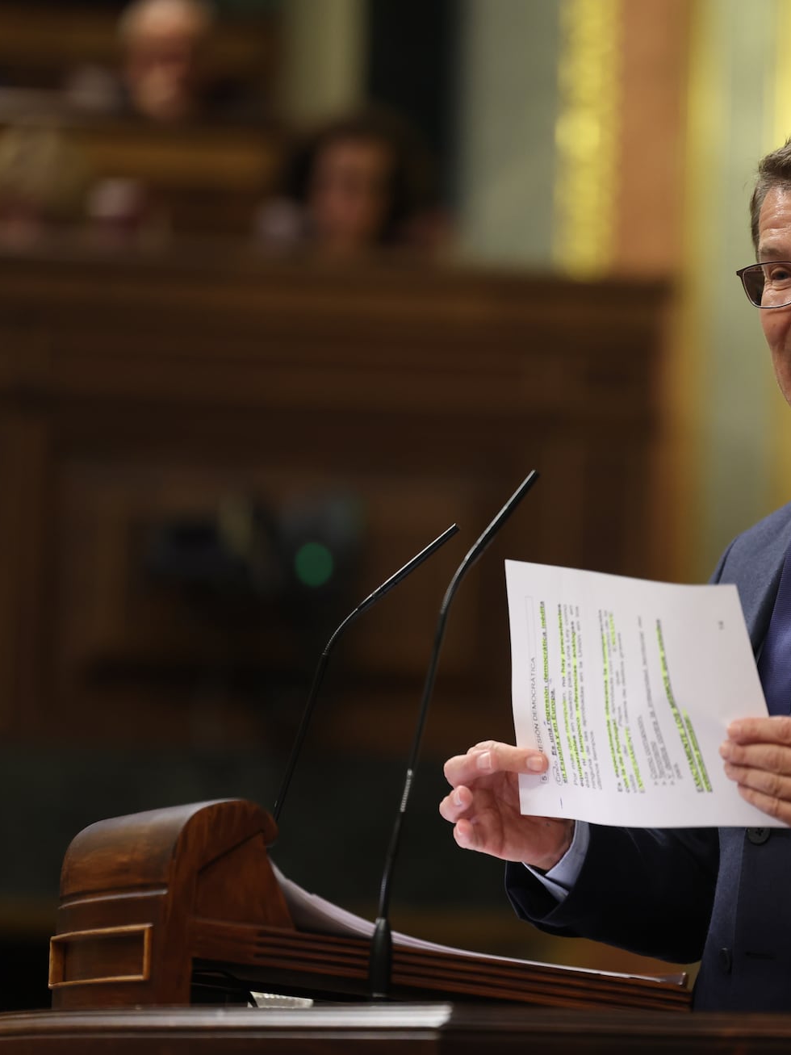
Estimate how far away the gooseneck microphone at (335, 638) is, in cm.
372.7
